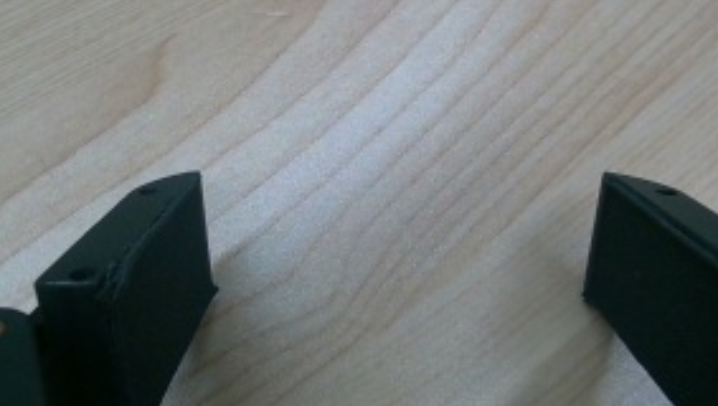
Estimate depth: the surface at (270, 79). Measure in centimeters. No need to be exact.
The depth is 13 cm.
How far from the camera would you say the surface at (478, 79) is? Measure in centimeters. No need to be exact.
13 cm from the camera.
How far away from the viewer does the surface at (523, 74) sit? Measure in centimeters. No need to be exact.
Roughly 13 cm from the viewpoint.
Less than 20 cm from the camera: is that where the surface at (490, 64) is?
yes
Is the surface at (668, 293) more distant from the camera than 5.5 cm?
yes
